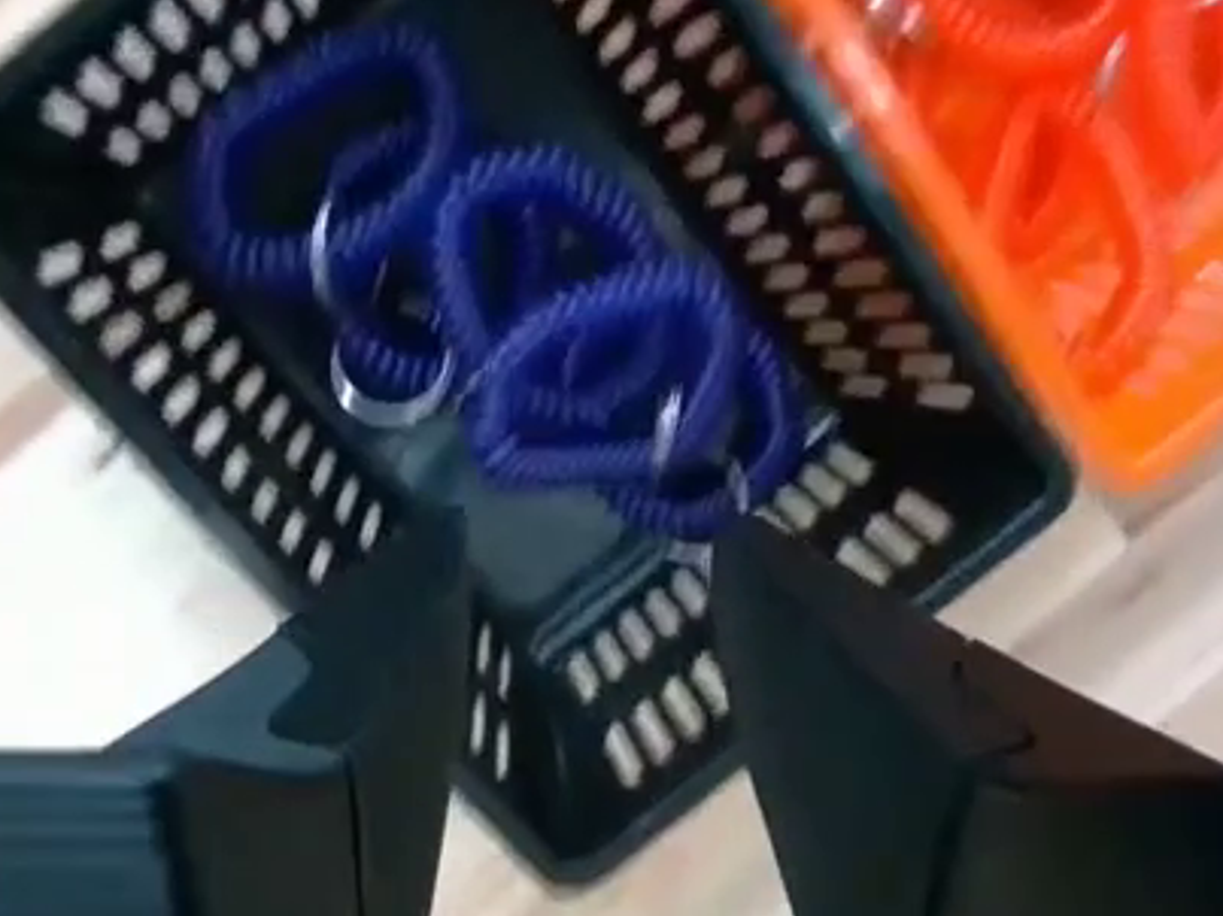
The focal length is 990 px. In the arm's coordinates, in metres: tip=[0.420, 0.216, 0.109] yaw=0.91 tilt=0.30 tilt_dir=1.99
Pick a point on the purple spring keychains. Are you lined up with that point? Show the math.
Purple spring keychains: at (590, 356)
Going straight down, the gripper lands at: (526, 470)
Gap right in the image ≈ 0.011 m
Gap up in the image ≈ 0.020 m
Image right, in the arm's axes = (cos(yaw), sin(yaw)) = (cos(0.91), sin(0.91)) = (0.614, 0.790)
Image up, in the arm's axes = (-sin(yaw), cos(yaw)) = (-0.790, 0.614)
Move = gap right · image right + gap up · image up = 0.011 · (0.614, 0.790) + 0.020 · (-0.790, 0.614) = (-0.009, 0.021) m
Target = tip + move = (0.420, 0.216) + (-0.009, 0.021) = (0.411, 0.237) m
Distance to move = √((-0.009)² + 0.021²) = 0.023 m
Lined up (within 0.02 m)? 0.023 ≥ 0.02, so no
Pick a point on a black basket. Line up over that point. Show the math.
Black basket: at (195, 492)
Going straight down, the gripper lands at: (526, 470)
Gap right in the image ≈ -0.053 m
Gap up in the image ≈ 0.001 m
Image right, in the arm's axes = (cos(yaw), sin(yaw)) = (cos(0.91), sin(0.91)) = (0.614, 0.790)
Image up, in the arm's axes = (-sin(yaw), cos(yaw)) = (-0.790, 0.614)
Move = gap right · image right + gap up · image up = -0.053 · (0.614, 0.790) + 0.001 · (-0.790, 0.614) = (-0.033, -0.041) m
Target = tip + move = (0.420, 0.216) + (-0.033, -0.041) = (0.387, 0.175) m
Distance to move = √((-0.033)² + (-0.041)²) = 0.053 m
Lined up already (within 0.02 m)? 0.053 ≥ 0.02, so no
